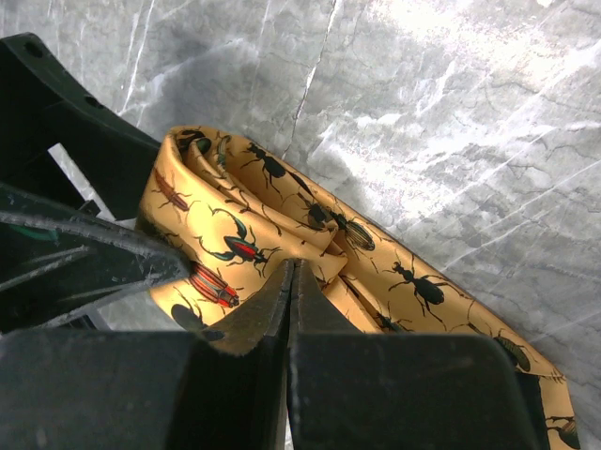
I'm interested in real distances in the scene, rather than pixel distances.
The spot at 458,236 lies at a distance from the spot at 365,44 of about 3 in.
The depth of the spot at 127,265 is 6 in.
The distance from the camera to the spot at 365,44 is 5 in.
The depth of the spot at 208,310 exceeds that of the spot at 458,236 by 1 in.
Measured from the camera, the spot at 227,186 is 6 in away.
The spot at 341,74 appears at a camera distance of 6 in.
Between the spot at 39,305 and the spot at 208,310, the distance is 3 in.
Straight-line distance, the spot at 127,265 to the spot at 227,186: 2 in.
